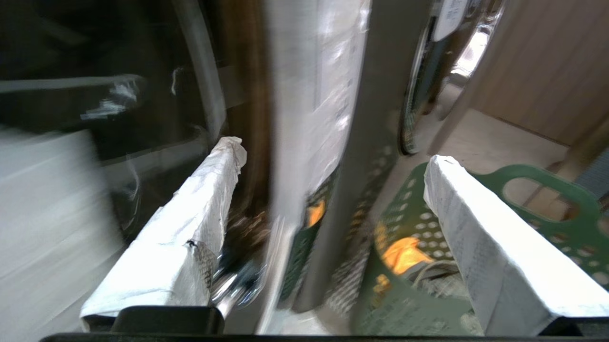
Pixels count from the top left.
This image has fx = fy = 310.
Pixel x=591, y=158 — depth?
70.5 cm.
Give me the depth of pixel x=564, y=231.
45.2 cm.
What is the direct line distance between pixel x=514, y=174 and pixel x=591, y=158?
44.5 cm.
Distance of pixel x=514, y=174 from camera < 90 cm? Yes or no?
Yes.
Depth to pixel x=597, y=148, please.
69.1 cm.
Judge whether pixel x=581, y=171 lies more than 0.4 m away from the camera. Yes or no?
Yes.
